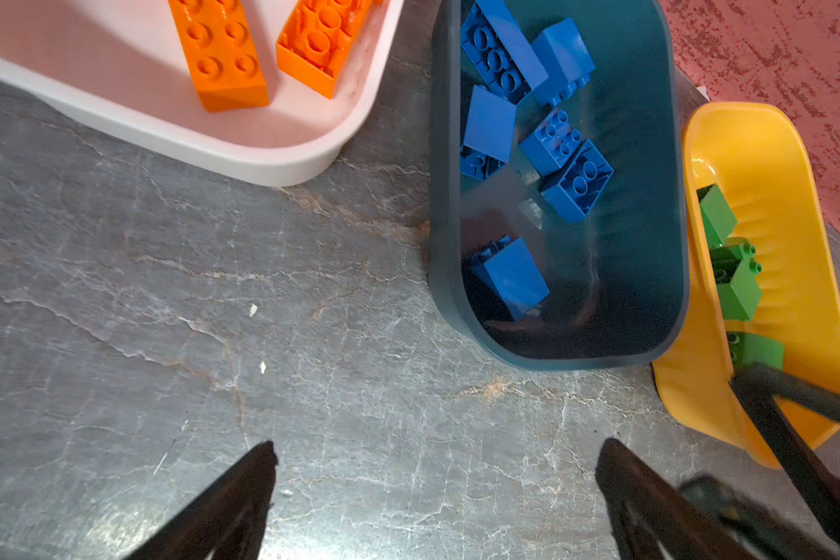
Aligning with the orange brick at pixel (x=208, y=12). Lateral correction? Vertical correction, in centimeters? Number only. Count right and up as positive.
=> (-11.0, 12.2)
The small blue brick at pixel (x=496, y=47), left of the hand or right of it?
=> right
Is the white tub at pixel (x=82, y=42) inside 30 cm of the manipulator's finger tips? Answer yes or no.
=> yes
To have my jaws aim straight at the yellow tub at pixel (x=743, y=144), which way in my camera view: up or down?
=> up
how much do we shift the wrist sideways to center the fingers on the yellow tub at pixel (x=743, y=144)
Use centimeters. Number only. Positive means right.
=> 27.8
From where this photo was taken, how far away is the yellow tub at pixel (x=743, y=144), in centimeters? Number only.
=> 29.3
At what distance from the camera does the orange brick at pixel (x=208, y=12) appear, in centimeters? Number only.
=> 16.2
